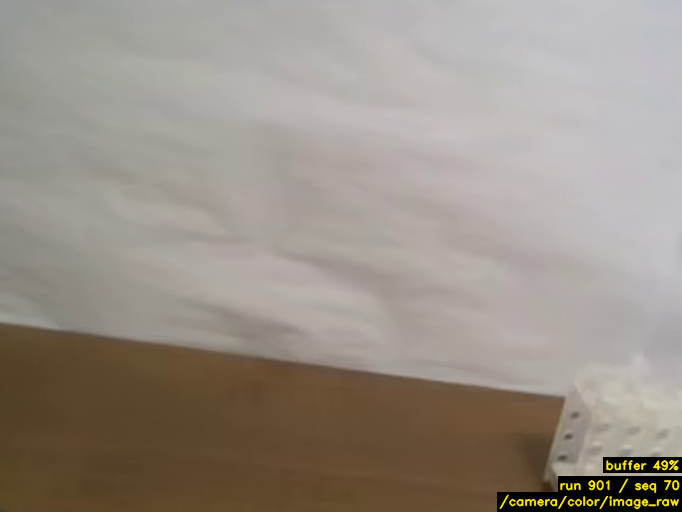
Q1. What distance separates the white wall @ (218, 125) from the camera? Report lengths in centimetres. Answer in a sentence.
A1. The camera is 59.5 centimeters from the white wall @ (218, 125).

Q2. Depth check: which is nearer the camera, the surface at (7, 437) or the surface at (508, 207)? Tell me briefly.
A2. Closer: the surface at (7, 437)

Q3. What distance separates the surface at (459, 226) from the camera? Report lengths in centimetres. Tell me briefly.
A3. Depth: 61.8 centimeters.

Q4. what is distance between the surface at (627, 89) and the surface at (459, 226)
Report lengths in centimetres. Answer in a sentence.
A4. They're about 17.7 centimeters apart.

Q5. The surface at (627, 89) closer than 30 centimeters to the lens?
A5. no

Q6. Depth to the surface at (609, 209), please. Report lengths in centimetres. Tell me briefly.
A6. Roughly 60.9 centimeters from the viewpoint.

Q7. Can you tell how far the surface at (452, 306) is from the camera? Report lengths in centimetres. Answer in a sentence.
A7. Its depth is about 64.7 centimeters.

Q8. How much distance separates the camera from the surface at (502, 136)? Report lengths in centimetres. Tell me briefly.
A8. Approximately 58.9 centimeters.

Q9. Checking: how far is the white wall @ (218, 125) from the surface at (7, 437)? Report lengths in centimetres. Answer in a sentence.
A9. It comes to 29.3 centimeters.

